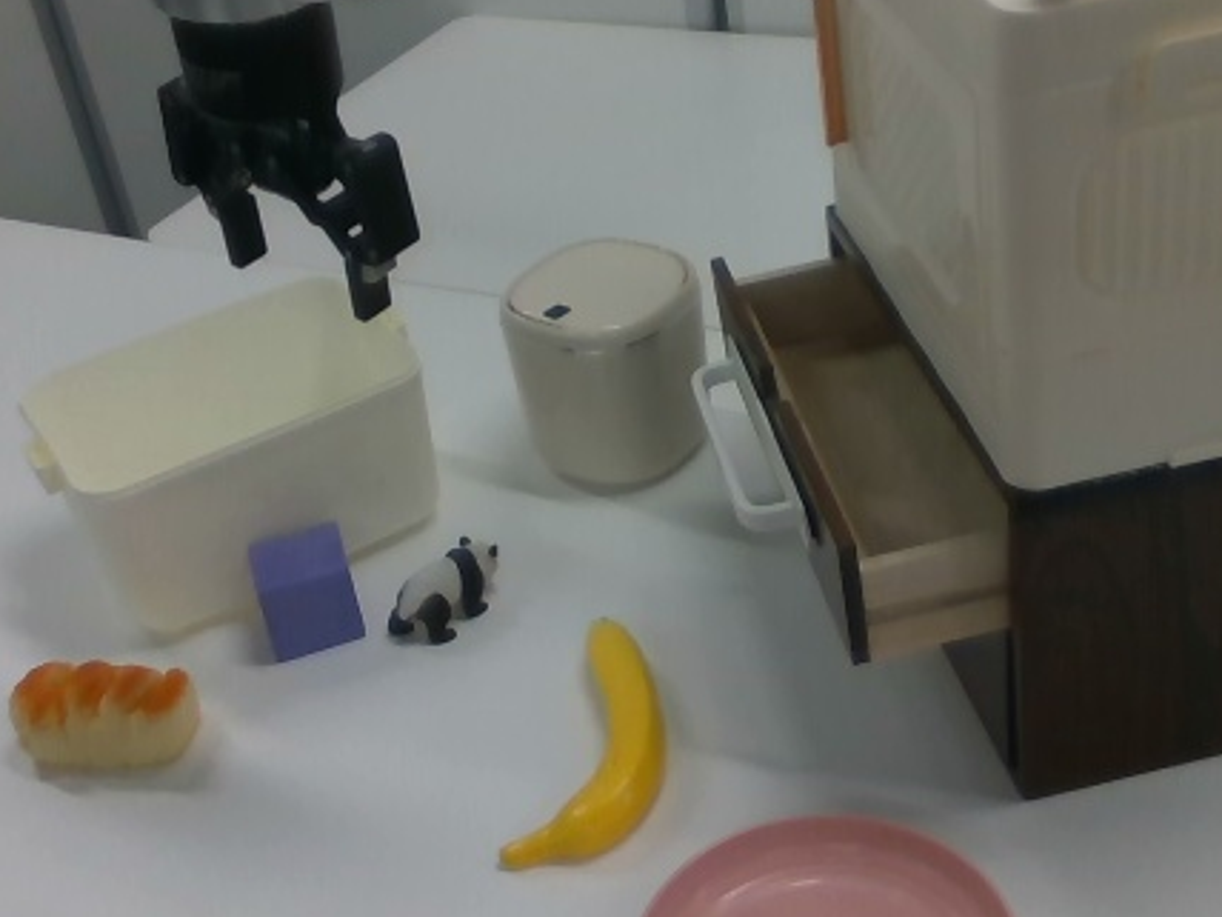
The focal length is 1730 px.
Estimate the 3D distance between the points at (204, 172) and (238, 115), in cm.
10.7
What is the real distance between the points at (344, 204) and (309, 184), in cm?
1.9
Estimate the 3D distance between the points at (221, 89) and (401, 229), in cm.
10.7
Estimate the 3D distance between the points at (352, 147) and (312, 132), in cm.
2.2
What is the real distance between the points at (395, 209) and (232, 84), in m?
0.098
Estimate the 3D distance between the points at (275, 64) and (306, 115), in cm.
3.1
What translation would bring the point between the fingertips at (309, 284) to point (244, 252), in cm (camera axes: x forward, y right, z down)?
1.3, -3.8, -1.8
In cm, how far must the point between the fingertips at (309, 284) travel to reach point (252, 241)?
4.5
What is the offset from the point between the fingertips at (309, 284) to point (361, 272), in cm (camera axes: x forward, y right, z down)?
-4.7, 3.5, -0.2
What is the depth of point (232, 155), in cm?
85.7
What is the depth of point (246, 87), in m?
0.801
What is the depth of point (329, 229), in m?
0.855
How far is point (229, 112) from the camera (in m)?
0.811
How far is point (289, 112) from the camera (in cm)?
81.5
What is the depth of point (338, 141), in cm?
83.1
